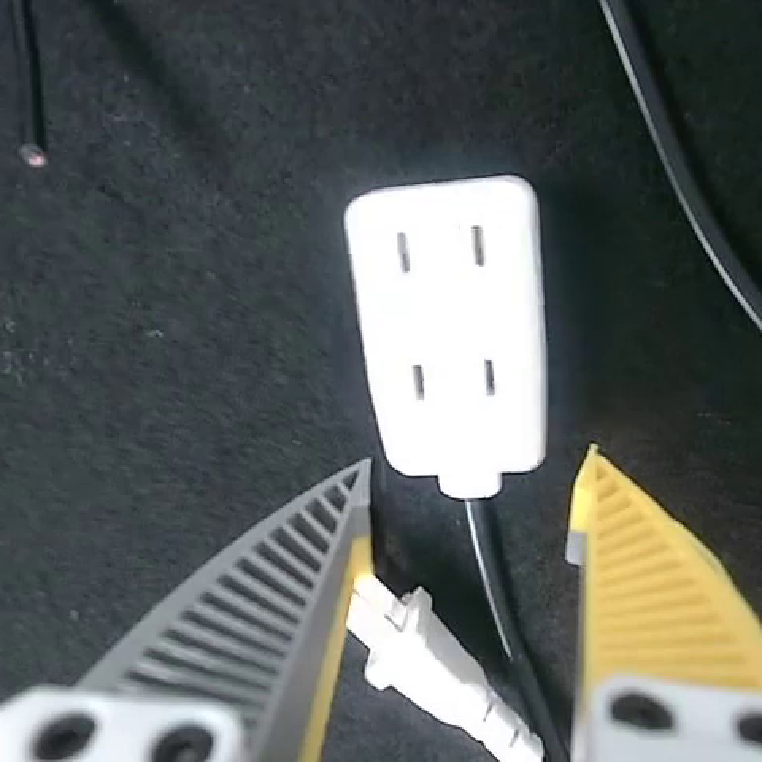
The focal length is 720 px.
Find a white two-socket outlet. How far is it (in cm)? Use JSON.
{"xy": [443, 253], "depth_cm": 11.4}
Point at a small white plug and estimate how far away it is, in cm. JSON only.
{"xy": [415, 658], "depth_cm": 13.9}
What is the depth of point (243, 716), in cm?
7.6
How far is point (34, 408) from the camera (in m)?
0.161
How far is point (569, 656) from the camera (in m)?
0.148
